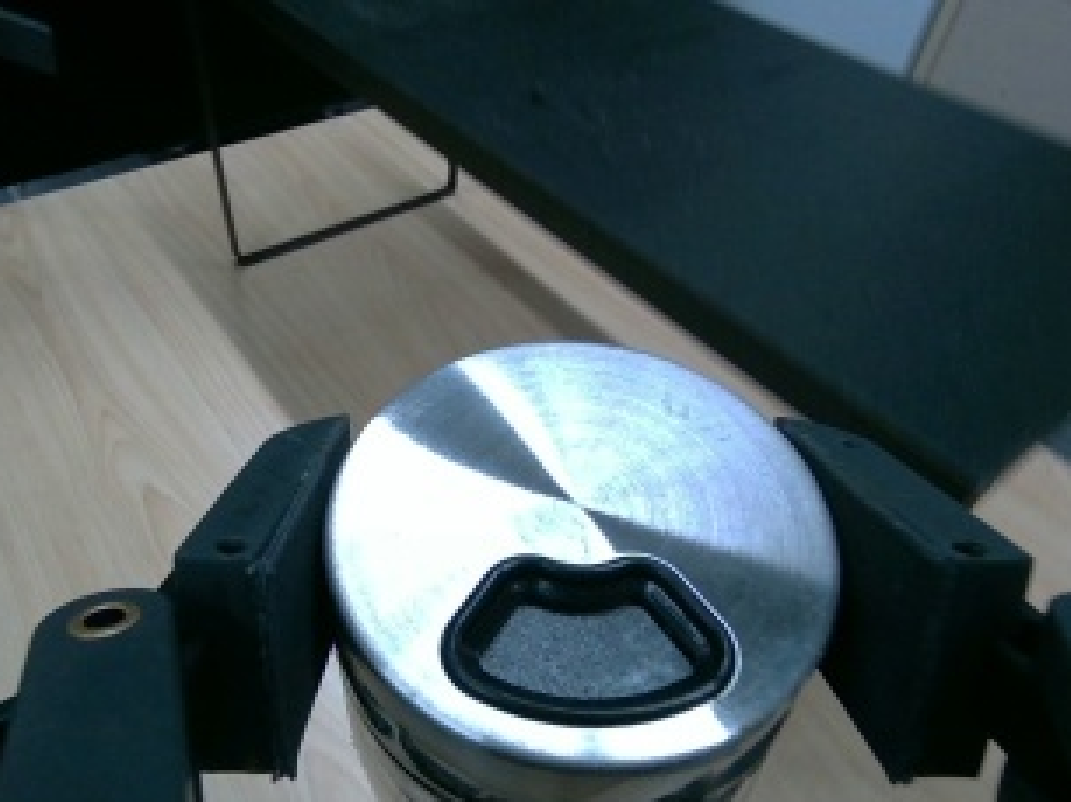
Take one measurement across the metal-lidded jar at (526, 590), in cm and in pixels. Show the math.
Physical span: about 5.2 cm
Edges: (334, 590), (834, 590)
Apparent span = 834 - 334 = 500 px
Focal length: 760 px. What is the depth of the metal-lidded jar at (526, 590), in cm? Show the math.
Distance = focal length * physical span / apparent span = 760 * 5.2 / 500 = 7.9 cm
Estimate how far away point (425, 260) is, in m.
0.56
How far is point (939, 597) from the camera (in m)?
0.07
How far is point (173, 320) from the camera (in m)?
0.50
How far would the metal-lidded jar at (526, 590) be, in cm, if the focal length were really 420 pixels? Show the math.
Distance = focal length * physical span / apparent span = 420 * 5.2 / 500 = 4.4 cm
